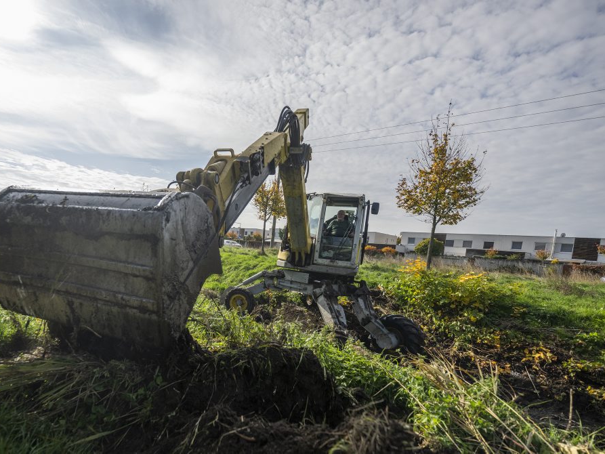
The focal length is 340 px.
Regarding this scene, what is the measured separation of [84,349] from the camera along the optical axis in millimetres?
2792

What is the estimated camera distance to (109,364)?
260 cm

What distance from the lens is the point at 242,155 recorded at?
150 inches

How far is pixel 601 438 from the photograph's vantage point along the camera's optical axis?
388 cm

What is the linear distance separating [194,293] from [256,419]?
3.41 ft

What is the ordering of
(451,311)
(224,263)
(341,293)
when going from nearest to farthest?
(341,293) → (451,311) → (224,263)

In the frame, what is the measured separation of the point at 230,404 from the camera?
2310mm

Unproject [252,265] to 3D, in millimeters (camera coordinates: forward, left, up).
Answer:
(13548, 2007, -1569)

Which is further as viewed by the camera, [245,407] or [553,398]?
[553,398]

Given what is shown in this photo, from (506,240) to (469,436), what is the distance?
162ft

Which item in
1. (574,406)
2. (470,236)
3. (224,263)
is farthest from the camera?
(470,236)

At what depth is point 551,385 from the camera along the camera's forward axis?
4935mm

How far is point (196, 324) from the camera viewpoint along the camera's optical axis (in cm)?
347

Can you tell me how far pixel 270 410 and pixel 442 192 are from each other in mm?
11251

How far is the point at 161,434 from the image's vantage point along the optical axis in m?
2.10

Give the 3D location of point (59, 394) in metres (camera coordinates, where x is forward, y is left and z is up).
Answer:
(2.35, 1.68, -1.16)

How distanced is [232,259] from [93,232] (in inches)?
530

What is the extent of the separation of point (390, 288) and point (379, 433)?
26.3ft

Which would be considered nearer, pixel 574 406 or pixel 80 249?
pixel 80 249

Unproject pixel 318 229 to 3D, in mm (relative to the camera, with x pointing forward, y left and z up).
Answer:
(7038, -343, -52)

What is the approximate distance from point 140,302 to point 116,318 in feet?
0.86

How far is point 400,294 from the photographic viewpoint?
8.67m

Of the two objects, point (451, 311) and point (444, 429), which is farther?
point (451, 311)
